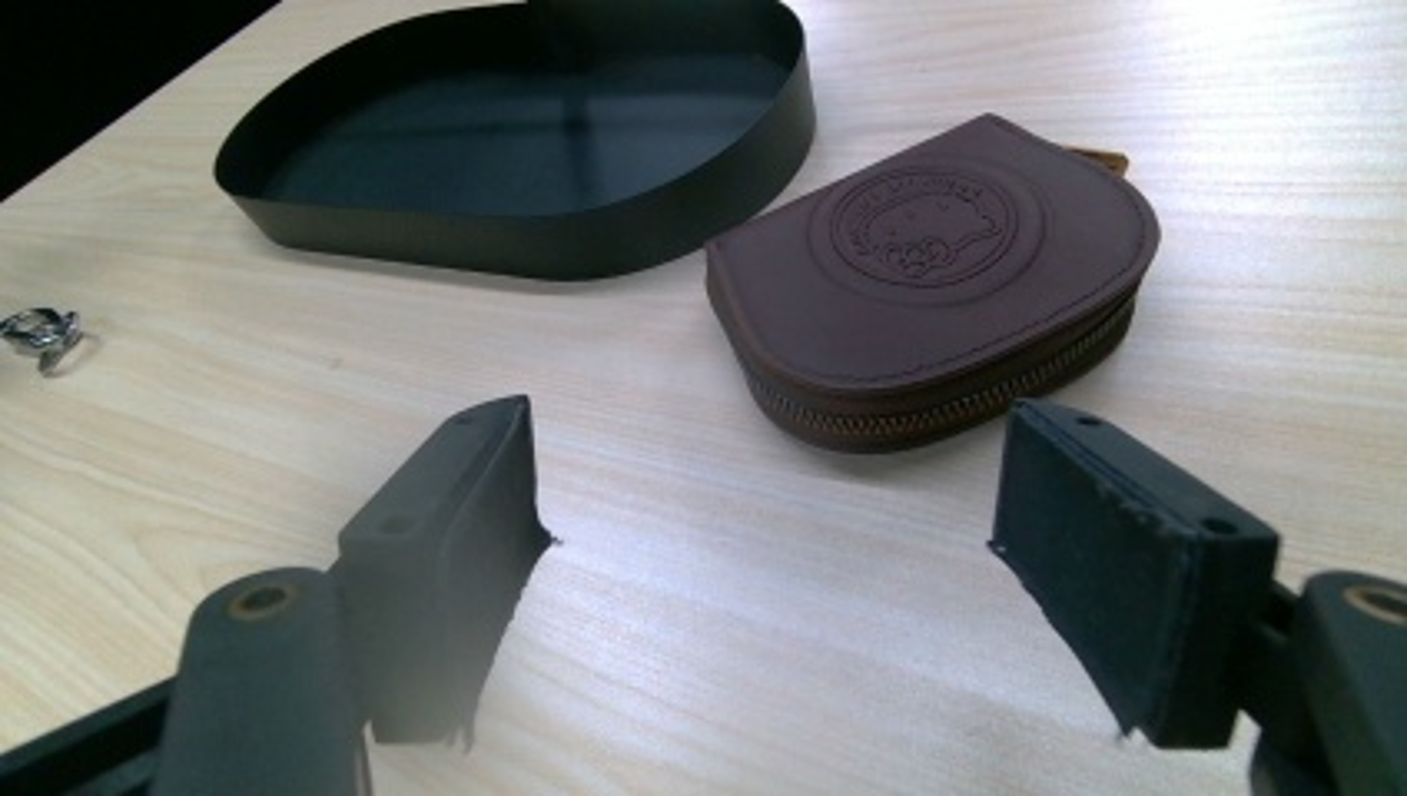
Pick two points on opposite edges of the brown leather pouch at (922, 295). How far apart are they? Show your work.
Real size ≈ 10.7 cm
Edges: (748, 375), (1140, 196)
Apparent size = sqrt((1140 - 748)^2 + (375 - 196)^2) = 431 px
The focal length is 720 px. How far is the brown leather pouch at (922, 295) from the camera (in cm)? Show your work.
Distance from the camera = focal length * real size / apparent size = 720 * 10.7 / 431 = 17.9 cm
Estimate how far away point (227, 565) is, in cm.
21.4
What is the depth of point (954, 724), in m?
0.140
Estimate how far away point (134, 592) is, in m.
0.218
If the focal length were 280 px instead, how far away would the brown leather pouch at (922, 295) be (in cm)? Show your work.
Distance from the camera = focal length * real size / apparent size = 280 * 10.7 / 431 = 7.0 cm
